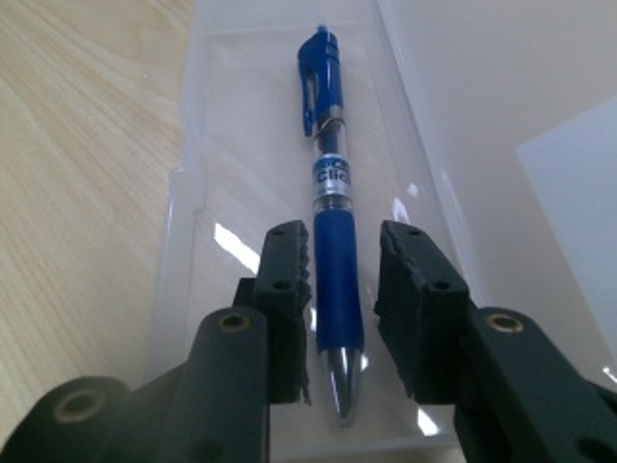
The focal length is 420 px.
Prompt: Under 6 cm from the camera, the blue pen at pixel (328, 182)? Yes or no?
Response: no

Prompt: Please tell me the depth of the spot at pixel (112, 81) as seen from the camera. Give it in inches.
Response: 6.8 in

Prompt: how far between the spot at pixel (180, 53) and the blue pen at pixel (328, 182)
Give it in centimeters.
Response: 10.5 cm

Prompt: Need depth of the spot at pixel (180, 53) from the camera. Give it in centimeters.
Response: 18.1 cm

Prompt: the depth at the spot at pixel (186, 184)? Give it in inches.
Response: 5.5 in

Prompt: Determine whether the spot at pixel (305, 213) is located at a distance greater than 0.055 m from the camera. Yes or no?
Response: yes

